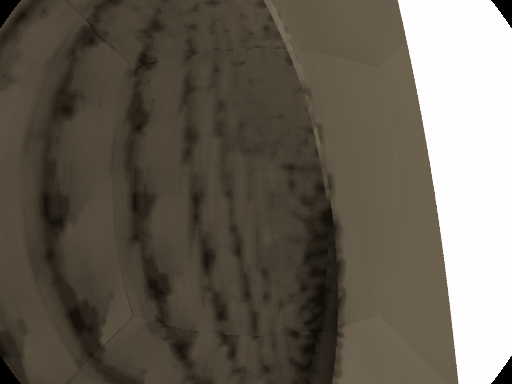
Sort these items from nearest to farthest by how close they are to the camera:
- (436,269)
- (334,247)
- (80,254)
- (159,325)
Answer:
(436,269), (80,254), (159,325), (334,247)

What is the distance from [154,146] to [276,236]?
27.9 centimetres

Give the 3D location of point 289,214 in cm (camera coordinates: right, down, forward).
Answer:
(8.7, 5.8, 46.6)

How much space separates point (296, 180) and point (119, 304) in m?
0.624

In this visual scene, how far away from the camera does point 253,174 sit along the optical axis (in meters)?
0.286

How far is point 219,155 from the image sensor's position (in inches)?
7.96

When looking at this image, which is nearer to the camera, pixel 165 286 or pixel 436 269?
pixel 436 269

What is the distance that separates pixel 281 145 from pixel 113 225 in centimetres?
48.0

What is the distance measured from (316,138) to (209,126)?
5557 millimetres

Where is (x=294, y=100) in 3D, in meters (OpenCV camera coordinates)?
(0.292, -0.695, 1.251)

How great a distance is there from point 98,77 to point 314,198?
50.20 inches

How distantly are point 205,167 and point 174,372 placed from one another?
18.9cm

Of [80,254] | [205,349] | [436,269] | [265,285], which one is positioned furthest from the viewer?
[265,285]

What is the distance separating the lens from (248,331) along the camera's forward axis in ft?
0.622

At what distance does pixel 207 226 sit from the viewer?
0.539 ft

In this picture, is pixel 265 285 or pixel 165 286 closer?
pixel 165 286

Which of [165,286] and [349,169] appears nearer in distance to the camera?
[349,169]

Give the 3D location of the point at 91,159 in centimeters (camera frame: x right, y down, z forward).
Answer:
(-9.2, -1.8, 7.2)

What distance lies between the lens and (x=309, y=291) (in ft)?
2.066

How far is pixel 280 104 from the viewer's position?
63.4cm

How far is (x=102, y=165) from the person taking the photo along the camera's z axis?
0.260 feet

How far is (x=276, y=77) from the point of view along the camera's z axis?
0.701 m

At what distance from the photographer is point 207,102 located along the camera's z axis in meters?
0.191
